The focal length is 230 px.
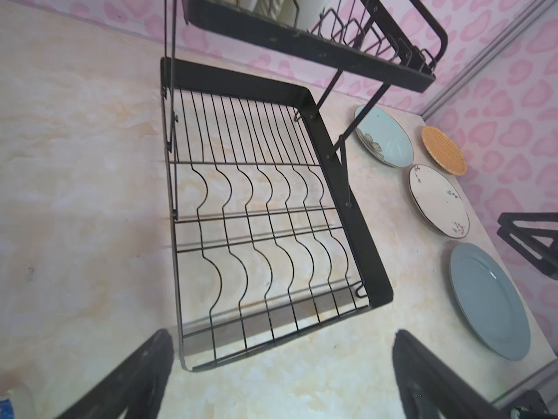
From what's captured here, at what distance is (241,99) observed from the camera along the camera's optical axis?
0.485 m

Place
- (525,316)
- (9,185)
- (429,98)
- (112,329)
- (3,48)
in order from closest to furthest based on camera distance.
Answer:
(112,329) → (9,185) → (3,48) → (525,316) → (429,98)

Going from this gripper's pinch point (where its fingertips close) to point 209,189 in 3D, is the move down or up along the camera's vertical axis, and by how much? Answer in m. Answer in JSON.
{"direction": "up", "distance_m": 0.080}

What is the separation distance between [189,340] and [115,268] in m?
0.118

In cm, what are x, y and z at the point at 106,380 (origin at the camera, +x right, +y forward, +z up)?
(-5.1, 6.9, -4.7)

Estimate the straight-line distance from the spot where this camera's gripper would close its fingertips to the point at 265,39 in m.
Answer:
0.177

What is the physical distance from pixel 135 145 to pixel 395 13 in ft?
2.086

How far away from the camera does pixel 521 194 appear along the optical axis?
638 millimetres

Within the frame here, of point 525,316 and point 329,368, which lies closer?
point 329,368

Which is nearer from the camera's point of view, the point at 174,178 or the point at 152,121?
the point at 174,178

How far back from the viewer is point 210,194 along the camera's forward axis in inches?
14.39

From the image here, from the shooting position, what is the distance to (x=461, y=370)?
16.11 inches

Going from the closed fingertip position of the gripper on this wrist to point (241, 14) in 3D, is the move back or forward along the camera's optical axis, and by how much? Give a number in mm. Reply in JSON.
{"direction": "forward", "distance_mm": 55}

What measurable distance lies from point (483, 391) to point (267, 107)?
25.44 inches

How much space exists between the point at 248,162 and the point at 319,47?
257 mm

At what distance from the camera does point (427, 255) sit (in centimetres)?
50.9

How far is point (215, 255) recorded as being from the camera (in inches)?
12.93

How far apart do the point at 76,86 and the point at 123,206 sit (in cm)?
21.2

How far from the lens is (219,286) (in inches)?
12.33

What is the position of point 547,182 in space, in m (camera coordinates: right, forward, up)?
(0.688, 0.595, 0.066)

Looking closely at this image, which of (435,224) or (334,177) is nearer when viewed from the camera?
(334,177)

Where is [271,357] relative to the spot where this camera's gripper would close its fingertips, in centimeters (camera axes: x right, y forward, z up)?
(-1.0, 20.8, -12.7)

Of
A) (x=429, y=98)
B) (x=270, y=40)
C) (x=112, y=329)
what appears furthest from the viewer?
(x=429, y=98)

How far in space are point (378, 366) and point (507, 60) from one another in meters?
0.852

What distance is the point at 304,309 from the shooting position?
1.126ft

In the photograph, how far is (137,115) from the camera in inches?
14.99

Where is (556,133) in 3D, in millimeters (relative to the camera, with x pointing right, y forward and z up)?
(695, 581, 178)
